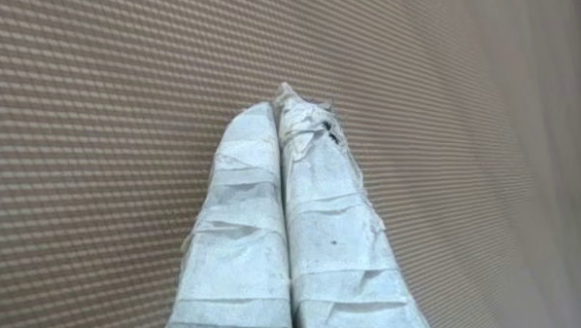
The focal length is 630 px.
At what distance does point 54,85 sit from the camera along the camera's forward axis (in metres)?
0.117

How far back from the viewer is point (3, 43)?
10.9 centimetres

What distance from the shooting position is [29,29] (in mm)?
112

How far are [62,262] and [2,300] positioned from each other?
0.013 meters

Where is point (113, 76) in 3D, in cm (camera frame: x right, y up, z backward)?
(-3.7, 1.8, -12.8)

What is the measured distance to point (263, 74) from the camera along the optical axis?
0.552 ft

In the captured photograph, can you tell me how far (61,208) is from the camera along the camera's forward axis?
0.117 m

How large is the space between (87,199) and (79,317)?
2.4cm

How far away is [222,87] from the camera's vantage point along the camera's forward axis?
0.154m

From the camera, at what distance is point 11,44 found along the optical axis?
0.360 ft

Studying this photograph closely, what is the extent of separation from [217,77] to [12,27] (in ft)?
0.178

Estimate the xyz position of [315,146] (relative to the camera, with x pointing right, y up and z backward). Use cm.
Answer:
(0.4, 0.3, -12.2)

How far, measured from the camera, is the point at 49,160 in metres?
0.115

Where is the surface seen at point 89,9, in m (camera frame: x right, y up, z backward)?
(-0.041, 0.031, -0.122)

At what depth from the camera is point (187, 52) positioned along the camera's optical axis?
0.144 meters
